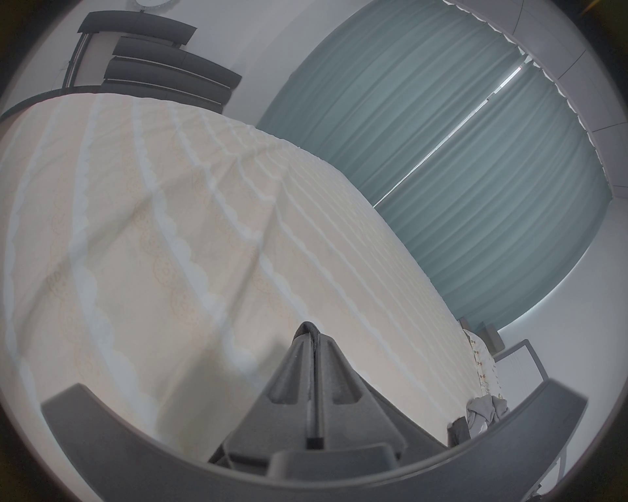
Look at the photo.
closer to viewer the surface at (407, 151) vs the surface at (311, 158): the surface at (311, 158)
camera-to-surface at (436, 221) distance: 115.1 centimetres
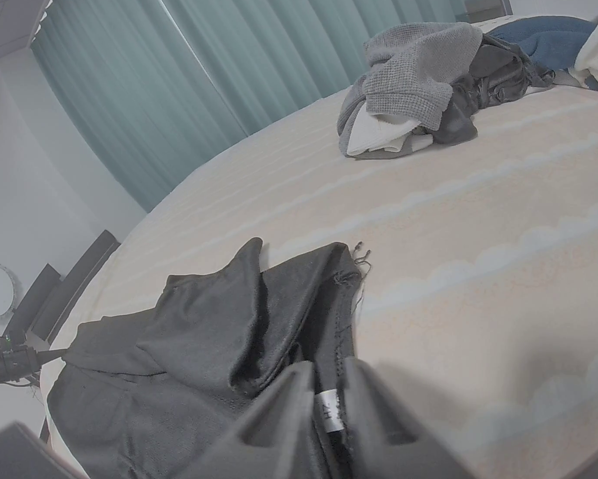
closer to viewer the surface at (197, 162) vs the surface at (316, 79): the surface at (316, 79)
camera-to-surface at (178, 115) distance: 151.0 centimetres
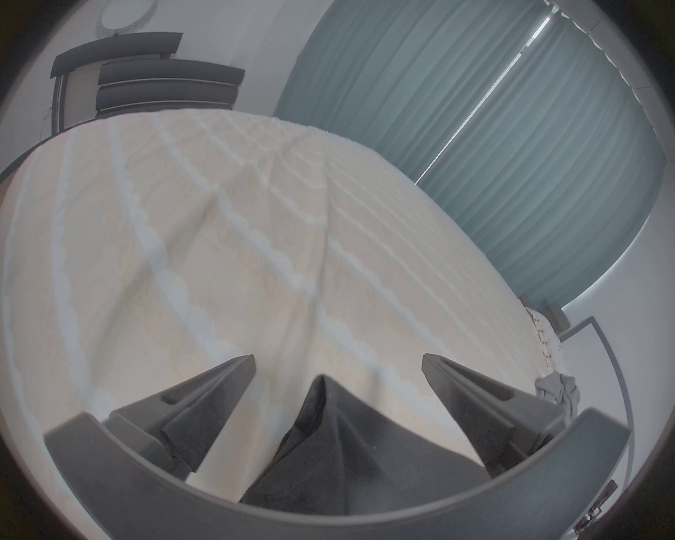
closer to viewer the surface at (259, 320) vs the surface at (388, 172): the surface at (259, 320)
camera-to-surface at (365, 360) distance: 13.5 centimetres
